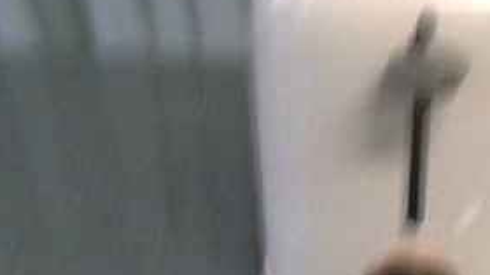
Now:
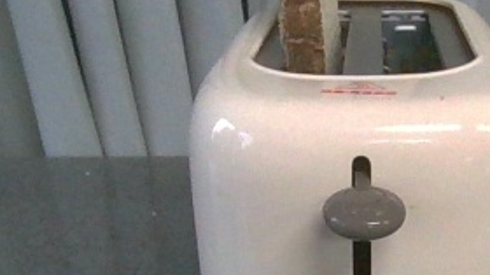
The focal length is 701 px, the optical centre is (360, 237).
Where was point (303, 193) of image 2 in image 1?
[366, 50]
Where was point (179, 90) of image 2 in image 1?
out of view
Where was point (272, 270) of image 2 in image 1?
[330, 131]
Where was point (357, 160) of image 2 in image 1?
[423, 16]
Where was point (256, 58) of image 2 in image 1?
out of view
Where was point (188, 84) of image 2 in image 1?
out of view
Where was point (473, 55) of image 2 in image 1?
out of view
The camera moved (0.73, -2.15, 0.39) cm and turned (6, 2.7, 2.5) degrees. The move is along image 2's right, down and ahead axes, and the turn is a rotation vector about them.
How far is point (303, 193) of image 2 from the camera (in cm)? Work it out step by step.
In image 1: (366, 50)
Lens distortion: small
Corrected for the turn = (366, 50) rotated by (-6, -2.7, -2.5) degrees = (327, 127)
Shift in y = 127 - 193 = -66 px
Pixels from centre = 127 - 237 = -110 px
Depth = (focal length · move down - pixels from centre · move ahead) / shift = (701 · (-2.15) - (-110) · 0.39) / (-66) = (-1507.15 - (-42.9)) / (-66) = -1464.25 / (-66) = 22.2 cm
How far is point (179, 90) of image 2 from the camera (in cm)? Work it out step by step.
In image 1: out of view, so can't triangulate
Depth by eye ≈ 58.9 cm
